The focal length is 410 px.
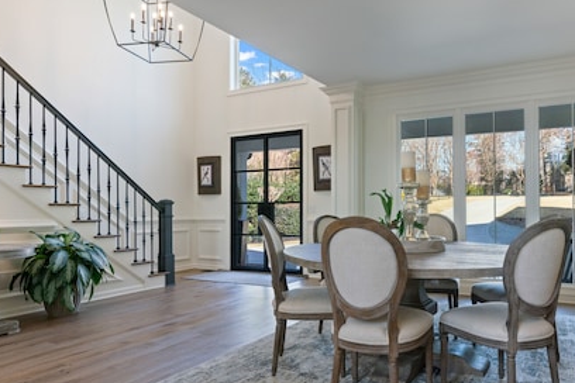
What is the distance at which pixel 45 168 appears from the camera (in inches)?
197

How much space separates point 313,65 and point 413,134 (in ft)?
4.85

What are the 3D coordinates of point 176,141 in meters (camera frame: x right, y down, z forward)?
(-1.77, -0.81, 7.29)

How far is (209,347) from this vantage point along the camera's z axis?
299 cm

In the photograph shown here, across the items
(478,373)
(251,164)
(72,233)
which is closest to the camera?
(478,373)

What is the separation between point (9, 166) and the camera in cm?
431

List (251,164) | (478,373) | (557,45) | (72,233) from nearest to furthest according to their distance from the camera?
(478,373)
(557,45)
(72,233)
(251,164)

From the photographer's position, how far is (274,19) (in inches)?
137

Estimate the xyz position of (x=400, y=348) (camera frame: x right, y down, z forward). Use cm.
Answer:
(52, 72, 177)

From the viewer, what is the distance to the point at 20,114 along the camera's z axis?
5.31 m

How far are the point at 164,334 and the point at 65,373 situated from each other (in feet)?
2.72

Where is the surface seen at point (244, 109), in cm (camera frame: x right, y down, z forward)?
(-64, -133, 702)

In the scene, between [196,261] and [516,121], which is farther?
[196,261]

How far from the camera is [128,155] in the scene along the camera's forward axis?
6.57 meters

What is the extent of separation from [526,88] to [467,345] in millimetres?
3041

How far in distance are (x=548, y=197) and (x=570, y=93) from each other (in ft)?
3.60

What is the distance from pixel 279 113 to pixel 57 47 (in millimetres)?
2935

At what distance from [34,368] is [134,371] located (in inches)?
25.0

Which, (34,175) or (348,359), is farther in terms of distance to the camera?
(34,175)

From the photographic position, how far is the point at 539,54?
3847mm

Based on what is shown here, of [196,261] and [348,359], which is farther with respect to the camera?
[196,261]

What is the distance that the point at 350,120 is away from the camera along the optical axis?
5.19 metres

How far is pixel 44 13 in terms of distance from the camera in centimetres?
575
